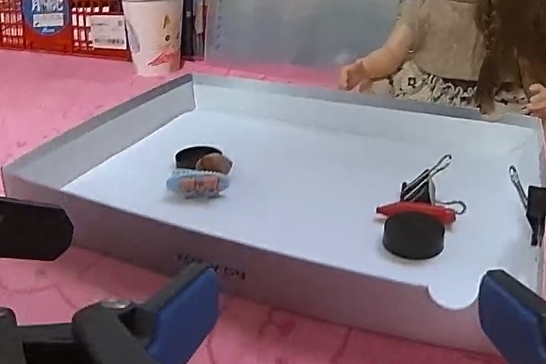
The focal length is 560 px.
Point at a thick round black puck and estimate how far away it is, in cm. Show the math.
Pixel: (412, 233)
Edges: (383, 233), (443, 238)
Apparent span = √((443 - 383)² + (238 - 233)²) = 60 px
True span ≈ 3.2 cm
Distance = focal length · true span / apparent span = 560 · 3.2 / 60 = 29.9 cm
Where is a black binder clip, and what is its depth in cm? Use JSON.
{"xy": [538, 202], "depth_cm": 29.0}
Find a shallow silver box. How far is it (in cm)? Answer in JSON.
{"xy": [286, 134], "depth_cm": 44.4}
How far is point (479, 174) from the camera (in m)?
0.388
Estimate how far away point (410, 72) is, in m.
0.512
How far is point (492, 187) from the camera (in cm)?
37.2
